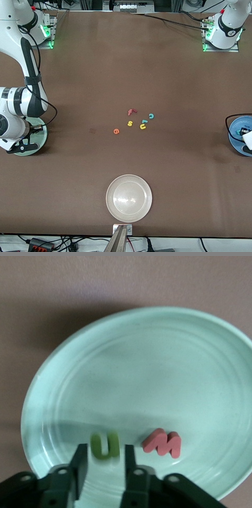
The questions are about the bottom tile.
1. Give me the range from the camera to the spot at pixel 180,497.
The camera is 97 millimetres from the spot at pixel 180,497.
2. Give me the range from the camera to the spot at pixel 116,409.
The camera is 173 millimetres from the spot at pixel 116,409.
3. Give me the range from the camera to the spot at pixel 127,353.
The camera is 156 millimetres from the spot at pixel 127,353.
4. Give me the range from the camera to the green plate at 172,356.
The camera is 160 millimetres from the green plate at 172,356.
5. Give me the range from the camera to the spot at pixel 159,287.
The camera is 145 millimetres from the spot at pixel 159,287.
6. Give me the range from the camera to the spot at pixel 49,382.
The camera is 144 millimetres from the spot at pixel 49,382.
